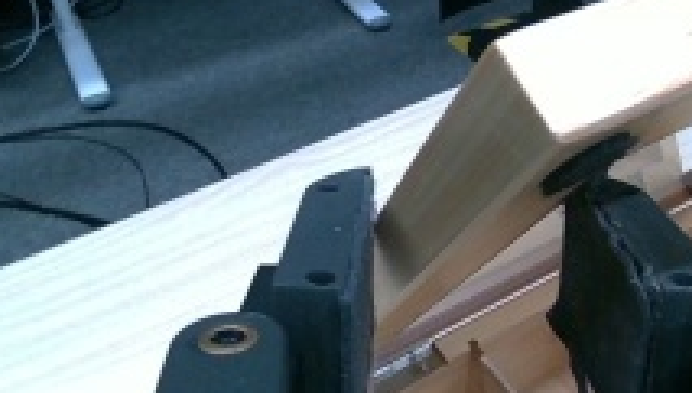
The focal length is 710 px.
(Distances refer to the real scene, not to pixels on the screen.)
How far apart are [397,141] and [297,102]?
1.207 m

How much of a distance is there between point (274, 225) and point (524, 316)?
0.200m

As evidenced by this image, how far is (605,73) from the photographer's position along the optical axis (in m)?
0.071

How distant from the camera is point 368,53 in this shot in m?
1.851

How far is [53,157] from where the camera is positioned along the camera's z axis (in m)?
1.582

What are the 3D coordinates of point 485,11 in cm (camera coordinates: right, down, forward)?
(38.2, -50.3, 188.5)

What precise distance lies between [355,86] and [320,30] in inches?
11.67

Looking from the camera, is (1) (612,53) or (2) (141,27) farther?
(2) (141,27)

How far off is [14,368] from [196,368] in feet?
1.185

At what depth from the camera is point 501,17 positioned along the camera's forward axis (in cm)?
187.5

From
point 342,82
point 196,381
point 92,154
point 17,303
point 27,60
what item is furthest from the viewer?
point 27,60

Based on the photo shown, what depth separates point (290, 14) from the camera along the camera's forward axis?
6.675 ft

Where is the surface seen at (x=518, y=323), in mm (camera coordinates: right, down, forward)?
(74, 54, 296)

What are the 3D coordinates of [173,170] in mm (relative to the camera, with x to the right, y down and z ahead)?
(-359, -55, 1529)

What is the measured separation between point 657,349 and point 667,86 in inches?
1.11

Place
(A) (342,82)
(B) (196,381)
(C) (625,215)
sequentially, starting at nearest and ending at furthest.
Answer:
(B) (196,381) → (C) (625,215) → (A) (342,82)

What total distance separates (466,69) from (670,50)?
1.744 metres

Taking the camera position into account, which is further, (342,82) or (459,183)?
(342,82)

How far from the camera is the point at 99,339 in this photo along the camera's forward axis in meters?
0.394

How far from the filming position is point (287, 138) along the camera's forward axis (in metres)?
1.593

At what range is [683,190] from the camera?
35.9cm

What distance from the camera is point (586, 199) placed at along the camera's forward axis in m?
0.092
